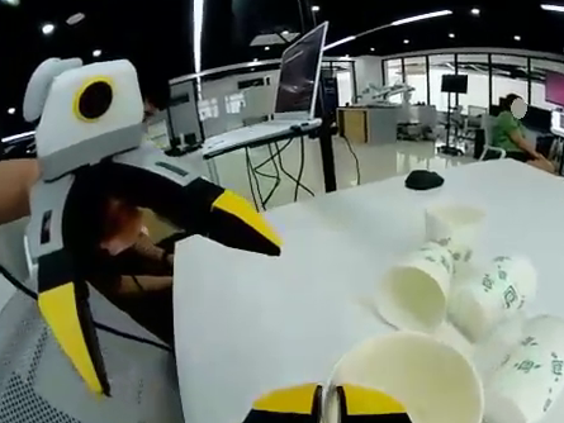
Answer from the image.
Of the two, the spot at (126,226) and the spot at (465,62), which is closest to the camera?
the spot at (126,226)
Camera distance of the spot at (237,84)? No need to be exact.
5.49 meters
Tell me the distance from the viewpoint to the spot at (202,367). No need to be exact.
0.22 meters
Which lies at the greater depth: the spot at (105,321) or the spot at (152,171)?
the spot at (105,321)
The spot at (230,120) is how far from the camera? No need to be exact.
5.62 meters
